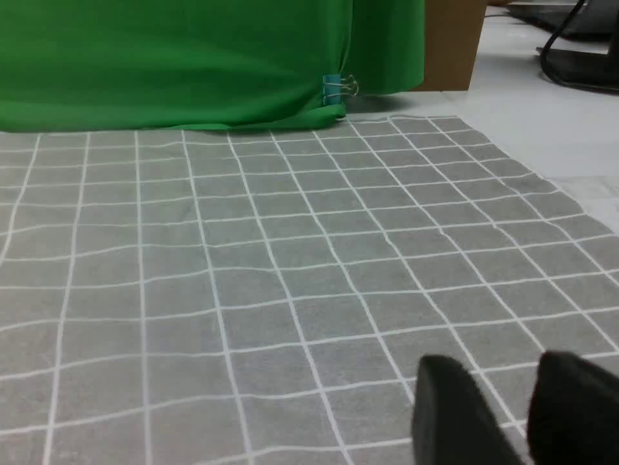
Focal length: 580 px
The distance between the camera and point (239, 214) comes out to 45.2 cm.
Along the camera's viewing axis, point (523, 79) is 78.0 cm out.
The estimated depth of point (576, 116) from the camera is 67.5 cm.
The estimated depth of point (447, 197) from the camera is 49.6 cm.
Along the camera's viewing axis, point (434, 70) is 70.5 cm out.
The estimated depth of point (265, 188) from the camera is 49.0 cm.
